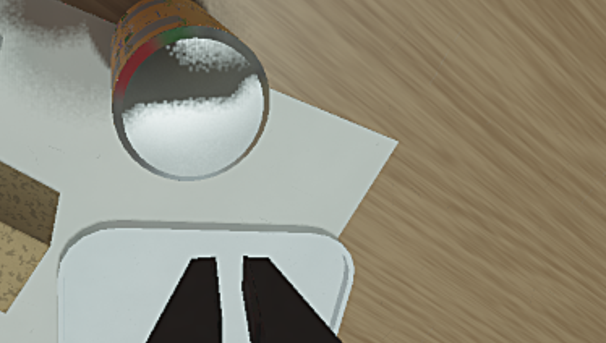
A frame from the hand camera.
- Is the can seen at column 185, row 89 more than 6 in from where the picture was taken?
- yes
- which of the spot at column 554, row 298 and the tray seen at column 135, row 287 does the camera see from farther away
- the spot at column 554, row 298
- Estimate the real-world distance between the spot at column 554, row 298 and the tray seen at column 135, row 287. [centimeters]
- 35.8 cm
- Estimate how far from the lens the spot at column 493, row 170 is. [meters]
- 0.437 m
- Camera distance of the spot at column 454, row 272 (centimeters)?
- 46.9 cm
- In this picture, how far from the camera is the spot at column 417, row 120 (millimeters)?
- 399 mm
